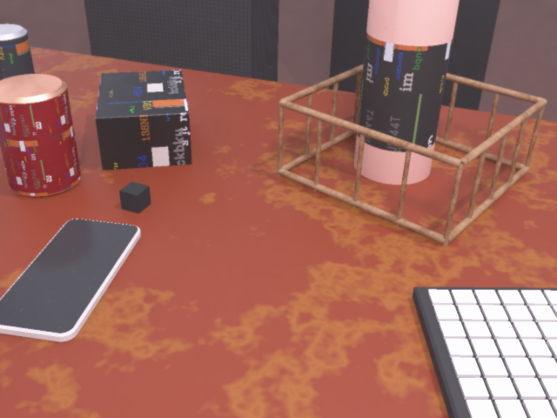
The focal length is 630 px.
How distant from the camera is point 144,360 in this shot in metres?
0.460

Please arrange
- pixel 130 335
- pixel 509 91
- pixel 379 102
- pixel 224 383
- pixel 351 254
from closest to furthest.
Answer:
pixel 224 383, pixel 130 335, pixel 351 254, pixel 379 102, pixel 509 91

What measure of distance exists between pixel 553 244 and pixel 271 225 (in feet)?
0.892

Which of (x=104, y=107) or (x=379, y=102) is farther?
(x=104, y=107)

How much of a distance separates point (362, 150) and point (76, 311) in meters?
0.303

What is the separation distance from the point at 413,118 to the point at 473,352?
0.915ft

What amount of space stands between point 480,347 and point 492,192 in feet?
0.779

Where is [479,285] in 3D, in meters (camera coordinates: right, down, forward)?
(0.175, 0.066, 0.544)

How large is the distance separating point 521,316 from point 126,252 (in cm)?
33.6

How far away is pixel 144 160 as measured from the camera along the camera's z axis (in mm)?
709

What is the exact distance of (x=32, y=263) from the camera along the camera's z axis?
1.781 ft

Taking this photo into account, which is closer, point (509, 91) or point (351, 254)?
point (351, 254)

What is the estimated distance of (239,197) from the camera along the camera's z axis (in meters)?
0.662

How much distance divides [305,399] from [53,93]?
38.4 centimetres

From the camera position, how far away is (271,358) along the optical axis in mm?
464

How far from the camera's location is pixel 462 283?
54.6cm

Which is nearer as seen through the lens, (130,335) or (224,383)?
(224,383)

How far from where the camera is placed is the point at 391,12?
60.4 centimetres

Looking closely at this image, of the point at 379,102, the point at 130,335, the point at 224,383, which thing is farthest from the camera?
the point at 379,102

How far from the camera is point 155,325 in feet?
1.614

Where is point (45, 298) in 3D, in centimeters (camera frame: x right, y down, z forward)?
(-18.7, 7.2, 50.4)

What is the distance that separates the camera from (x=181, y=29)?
174.4 cm

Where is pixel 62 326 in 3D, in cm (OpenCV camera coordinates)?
(-16.4, 9.0, 47.6)
